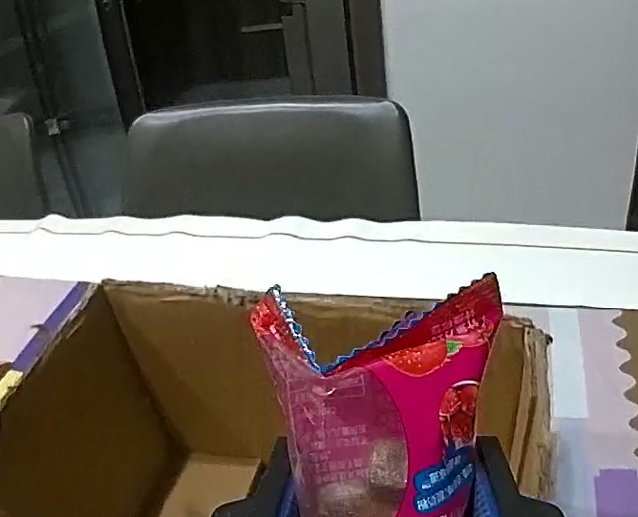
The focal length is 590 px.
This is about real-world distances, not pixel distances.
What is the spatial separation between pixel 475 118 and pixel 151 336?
1.131 metres

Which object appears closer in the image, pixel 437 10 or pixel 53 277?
pixel 53 277

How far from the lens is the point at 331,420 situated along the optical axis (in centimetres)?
9.8

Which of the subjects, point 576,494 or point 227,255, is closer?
point 576,494

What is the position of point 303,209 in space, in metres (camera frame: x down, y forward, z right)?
(-0.056, 0.670, -0.018)

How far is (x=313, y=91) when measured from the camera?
1.605m

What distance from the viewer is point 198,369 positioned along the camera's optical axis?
32.4cm

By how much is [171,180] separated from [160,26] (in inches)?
118.14

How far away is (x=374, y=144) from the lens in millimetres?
634

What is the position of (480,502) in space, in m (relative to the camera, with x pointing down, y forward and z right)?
(0.042, 0.092, 0.027)

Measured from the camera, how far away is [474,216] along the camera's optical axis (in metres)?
1.435

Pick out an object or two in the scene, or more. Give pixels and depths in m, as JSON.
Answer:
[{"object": "pink hawthorn pouch", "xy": [377, 420], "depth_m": 0.097}, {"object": "open cardboard box", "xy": [149, 430], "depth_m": 0.356}]

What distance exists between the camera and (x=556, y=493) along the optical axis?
0.323 meters

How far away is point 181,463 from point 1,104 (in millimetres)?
1843

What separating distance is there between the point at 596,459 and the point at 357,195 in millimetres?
394

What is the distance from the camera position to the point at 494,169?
1.352m

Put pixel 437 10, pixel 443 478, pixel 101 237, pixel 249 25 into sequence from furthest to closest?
pixel 249 25 → pixel 437 10 → pixel 101 237 → pixel 443 478

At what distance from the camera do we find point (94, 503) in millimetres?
296
